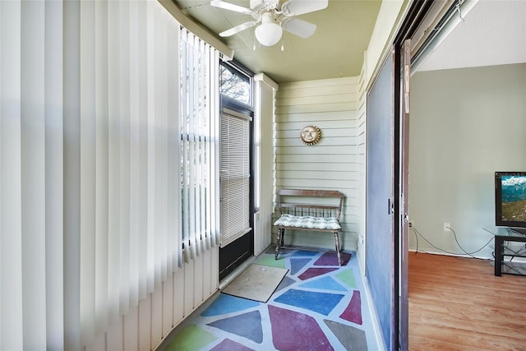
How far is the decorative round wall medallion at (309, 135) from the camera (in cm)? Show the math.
Endpoints: (300, 135), (321, 135)
Actual span: about 32.5 cm
Span in pixels = 321 - 300 = 21 px
Focal length: about 250 px
Depth = focal length * actual span / span in pixels = 250 * 32.5 / 21 = 386.9 cm
